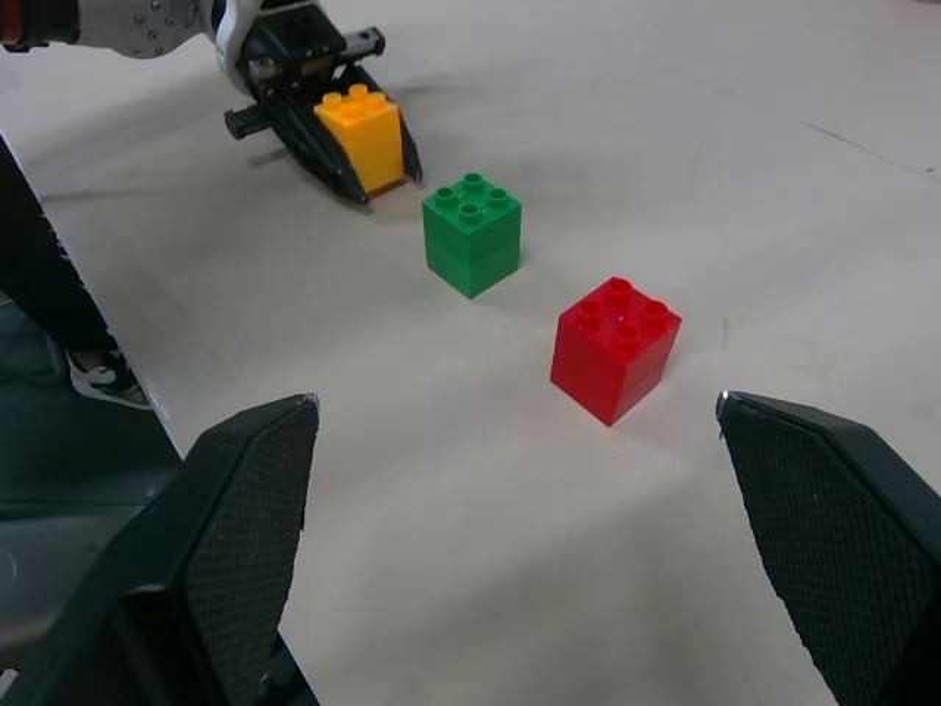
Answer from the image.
<question>Confirm or deny: the green cube @ [472, 216] is wider than 0.026 m.</question>
<answer>yes</answer>
<question>The yellow cube @ [360, 118] — real length? Report lengths in m.</question>
<answer>0.047 m</answer>
<question>Of the green cube @ [472, 216] and the red cube @ [615, 337], which has the smaller depth?</question>
<answer>the red cube</answer>
<question>Tell me the distance from the viewpoint to the yellow cube @ [360, 118]. Report lengths in m.</question>
<answer>0.274 m</answer>
<question>For the log: distance between the green cube @ [472, 216] and the yellow cube @ [360, 118]? Report lengths in m.</question>
<answer>0.088 m</answer>
<question>width of the yellow cube @ [360, 118]? Report lengths in m.</question>
<answer>0.032 m</answer>
